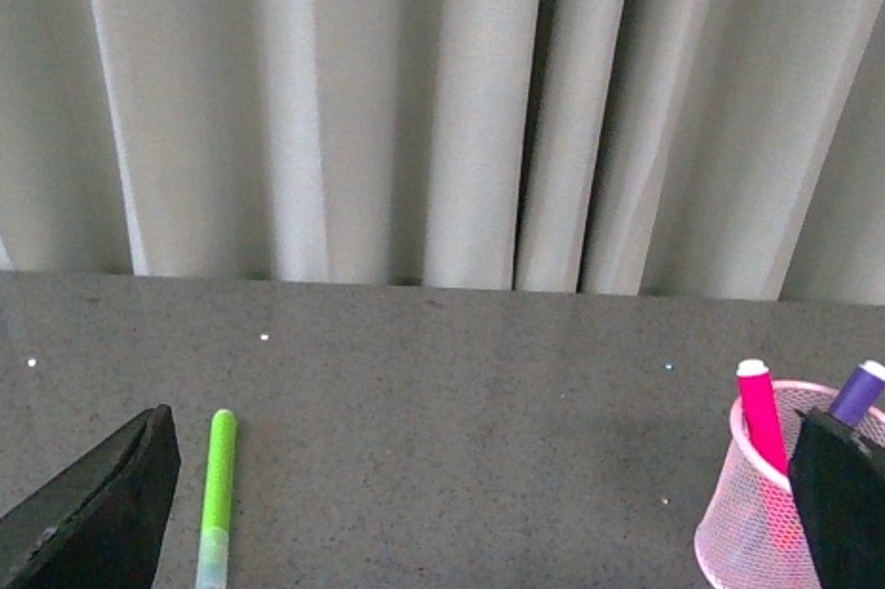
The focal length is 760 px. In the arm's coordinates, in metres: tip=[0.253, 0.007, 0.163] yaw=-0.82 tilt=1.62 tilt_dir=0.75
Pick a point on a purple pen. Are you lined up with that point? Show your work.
Purple pen: at (863, 387)
Spot straight below the gripper: below the picture
Gap right in the picture ≈ 0.200 m
Gap up in the picture ≈ 0.197 m
Picture right, in the arm's axes = (cos(yaw), sin(yaw)) = (cos(-0.82), sin(-0.82)) = (0.682, -0.731)
Picture up, in the arm's axes = (-sin(yaw), cos(yaw)) = (0.731, 0.682)
Move = gap right · picture right + gap up · picture up = 0.200 · (0.682, -0.731) + 0.197 · (0.731, 0.682) = (0.280, -0.012) m
Goal = tip + move = (0.253, 0.007) + (0.280, -0.012) = (0.533, -0.005) m
Length of the move = √(0.280² + (-0.012)²) = 0.280 m
Lined up (within 0.02 m)? 0.280 ≥ 0.02, so no
